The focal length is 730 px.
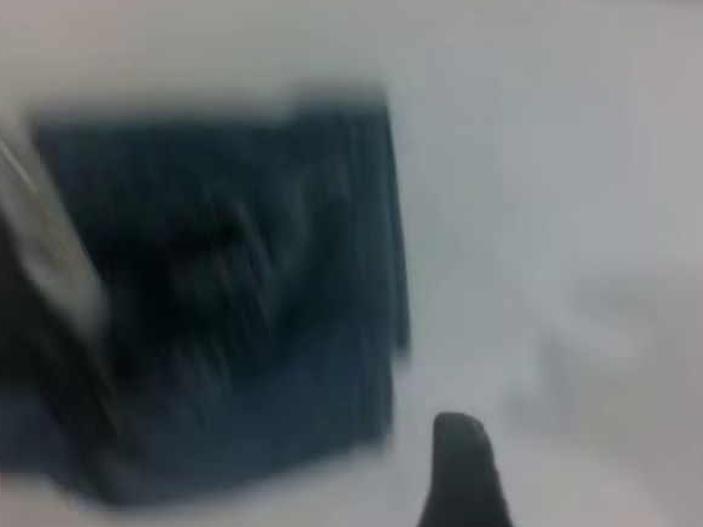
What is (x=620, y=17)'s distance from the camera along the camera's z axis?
0.483 meters

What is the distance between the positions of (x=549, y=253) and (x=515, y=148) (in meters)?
0.072

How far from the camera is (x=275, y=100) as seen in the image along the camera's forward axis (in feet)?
1.690

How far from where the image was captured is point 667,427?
17.01 inches

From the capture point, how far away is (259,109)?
0.515m

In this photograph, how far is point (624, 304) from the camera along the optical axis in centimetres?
44.8

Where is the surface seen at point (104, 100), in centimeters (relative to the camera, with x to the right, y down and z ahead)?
(-18.1, -11.9, 54.0)

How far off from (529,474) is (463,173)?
19.3 centimetres

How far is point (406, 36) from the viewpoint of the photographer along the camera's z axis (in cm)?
50.8

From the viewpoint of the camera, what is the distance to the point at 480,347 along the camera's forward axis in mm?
460

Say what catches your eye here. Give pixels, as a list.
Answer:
- pants (229, 285)

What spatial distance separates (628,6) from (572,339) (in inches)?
8.68

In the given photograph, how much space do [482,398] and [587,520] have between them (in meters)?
0.090

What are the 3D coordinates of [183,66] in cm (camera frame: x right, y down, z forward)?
(-12.2, -14.3, 53.5)

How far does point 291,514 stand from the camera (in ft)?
1.527
